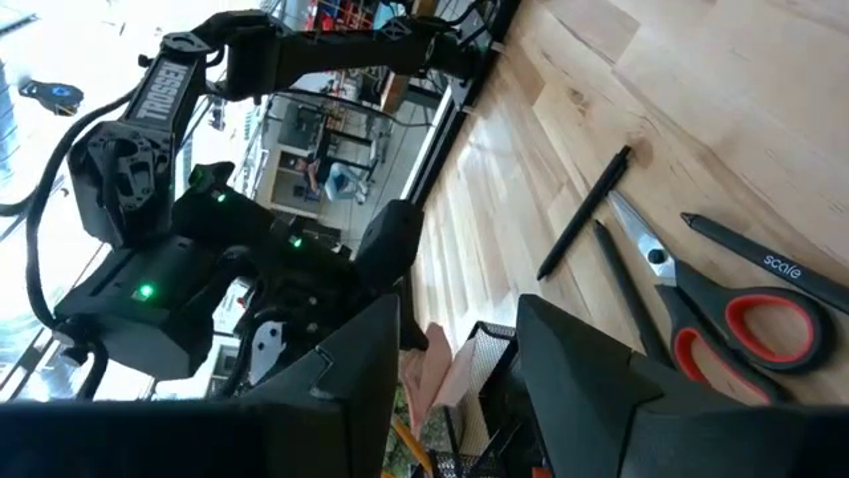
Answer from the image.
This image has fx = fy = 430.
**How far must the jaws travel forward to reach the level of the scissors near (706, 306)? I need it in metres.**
roughly 0.123 m

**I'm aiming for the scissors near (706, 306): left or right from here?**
right

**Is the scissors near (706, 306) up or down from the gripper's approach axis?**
down

